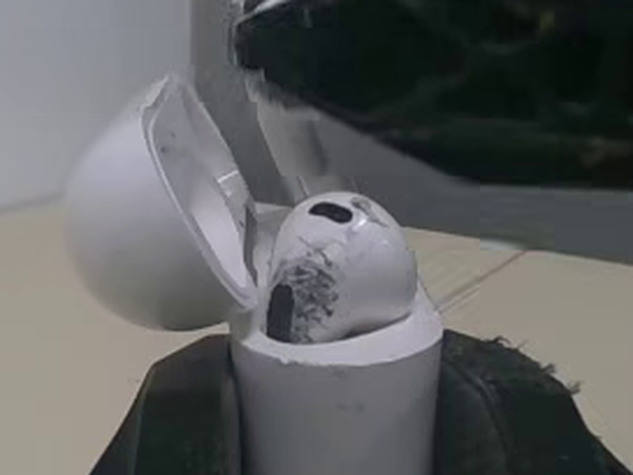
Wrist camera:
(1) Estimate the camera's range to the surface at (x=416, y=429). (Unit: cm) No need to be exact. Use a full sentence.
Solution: The range from the camera to the surface at (x=416, y=429) is 8 centimeters.
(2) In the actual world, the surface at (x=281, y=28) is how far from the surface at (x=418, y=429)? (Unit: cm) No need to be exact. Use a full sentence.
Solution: The real-world distance between the surface at (x=281, y=28) and the surface at (x=418, y=429) is approximately 4 centimeters.
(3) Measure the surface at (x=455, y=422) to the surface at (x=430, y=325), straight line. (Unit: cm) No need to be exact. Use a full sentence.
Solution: As the crow flies, the surface at (x=455, y=422) to the surface at (x=430, y=325) is 1 centimeter.
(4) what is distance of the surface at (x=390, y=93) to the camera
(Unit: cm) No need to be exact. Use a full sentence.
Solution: The range from the camera to the surface at (x=390, y=93) is 10 centimeters.
